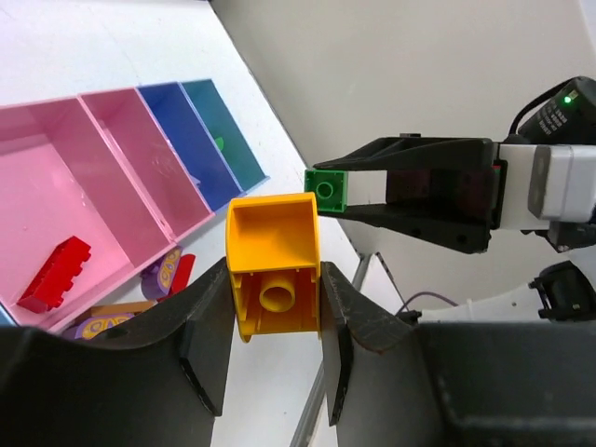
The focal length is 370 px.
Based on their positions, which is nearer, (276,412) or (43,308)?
(43,308)

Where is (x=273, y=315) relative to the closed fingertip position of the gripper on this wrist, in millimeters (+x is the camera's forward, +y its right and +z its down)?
(0, -2, 19)

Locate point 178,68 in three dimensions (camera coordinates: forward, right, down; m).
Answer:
(0.590, -0.183, -0.257)

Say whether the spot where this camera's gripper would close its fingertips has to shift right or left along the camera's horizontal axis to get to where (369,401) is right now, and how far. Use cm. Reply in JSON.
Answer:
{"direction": "right", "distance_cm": 1.8}

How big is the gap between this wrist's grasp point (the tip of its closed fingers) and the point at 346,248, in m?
0.73

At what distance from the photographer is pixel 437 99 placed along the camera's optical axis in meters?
0.76

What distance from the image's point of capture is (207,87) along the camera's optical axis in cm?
52.8

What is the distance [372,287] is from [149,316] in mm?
847

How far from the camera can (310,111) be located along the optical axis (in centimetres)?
87.4

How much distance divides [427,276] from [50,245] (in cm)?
86.2

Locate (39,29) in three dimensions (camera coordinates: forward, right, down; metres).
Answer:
(0.411, -0.286, -0.225)

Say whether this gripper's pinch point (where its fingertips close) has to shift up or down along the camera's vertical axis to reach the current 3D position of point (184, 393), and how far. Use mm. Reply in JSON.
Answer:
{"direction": "down", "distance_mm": 19}

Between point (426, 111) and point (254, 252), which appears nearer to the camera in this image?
point (254, 252)

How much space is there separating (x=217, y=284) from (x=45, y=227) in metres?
0.31

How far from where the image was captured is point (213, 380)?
104 mm

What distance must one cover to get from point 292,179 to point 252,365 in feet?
1.31

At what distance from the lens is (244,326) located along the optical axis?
149mm

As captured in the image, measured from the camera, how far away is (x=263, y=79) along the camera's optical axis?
0.88 m

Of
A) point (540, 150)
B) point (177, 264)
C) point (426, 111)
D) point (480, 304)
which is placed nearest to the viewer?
point (540, 150)

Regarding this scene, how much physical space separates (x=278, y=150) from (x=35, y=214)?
49.9cm

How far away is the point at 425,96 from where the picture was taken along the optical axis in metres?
0.77

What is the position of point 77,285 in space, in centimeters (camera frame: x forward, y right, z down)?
(34.7, -20.4, 5.6)

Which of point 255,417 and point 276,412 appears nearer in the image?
point 255,417

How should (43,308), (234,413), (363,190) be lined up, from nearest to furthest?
(43,308) < (234,413) < (363,190)

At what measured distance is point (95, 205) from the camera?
0.39 metres

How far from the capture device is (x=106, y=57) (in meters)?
0.47

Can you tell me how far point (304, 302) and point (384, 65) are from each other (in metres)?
0.75
